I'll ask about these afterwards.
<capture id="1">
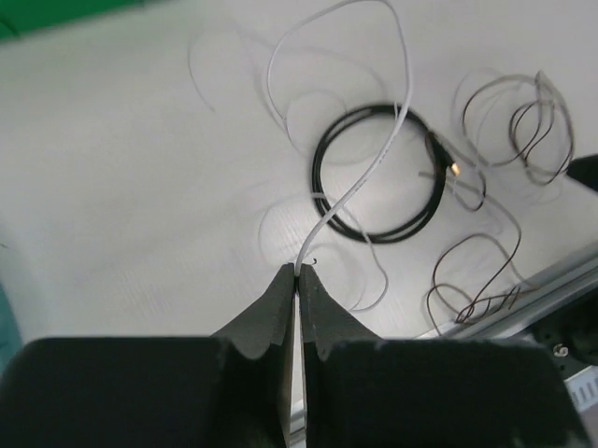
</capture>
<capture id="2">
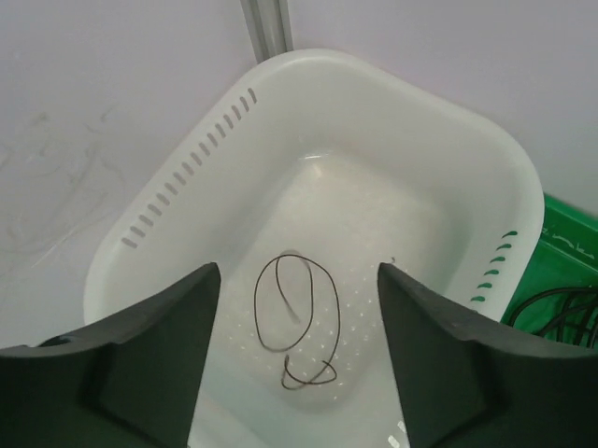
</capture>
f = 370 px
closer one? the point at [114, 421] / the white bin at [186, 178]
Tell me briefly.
The point at [114, 421] sits closer.
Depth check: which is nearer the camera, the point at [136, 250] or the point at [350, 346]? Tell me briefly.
That would be the point at [136, 250].
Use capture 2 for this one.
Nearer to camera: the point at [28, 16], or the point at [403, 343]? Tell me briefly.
I'd say the point at [403, 343].
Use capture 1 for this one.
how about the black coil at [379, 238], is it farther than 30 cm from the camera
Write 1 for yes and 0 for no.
1
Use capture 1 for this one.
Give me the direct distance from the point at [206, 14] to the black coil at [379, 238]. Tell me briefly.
Around 30.1 cm, point to point.
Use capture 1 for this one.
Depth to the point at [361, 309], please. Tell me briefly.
Its depth is about 39.6 cm.
